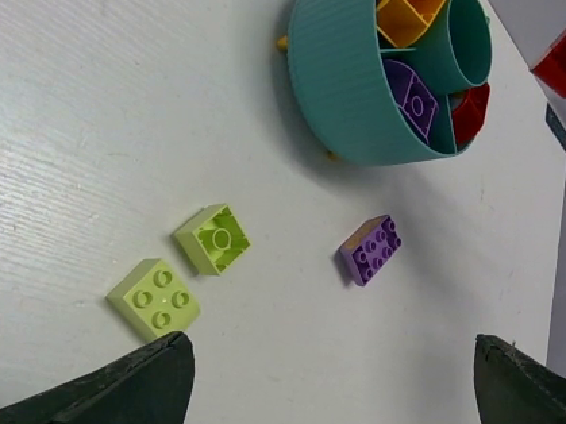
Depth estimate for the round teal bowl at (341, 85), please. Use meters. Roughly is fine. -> 0.34 meters
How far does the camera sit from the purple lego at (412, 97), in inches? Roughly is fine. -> 14 inches
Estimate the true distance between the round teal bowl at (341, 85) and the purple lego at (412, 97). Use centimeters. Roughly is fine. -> 5 centimeters
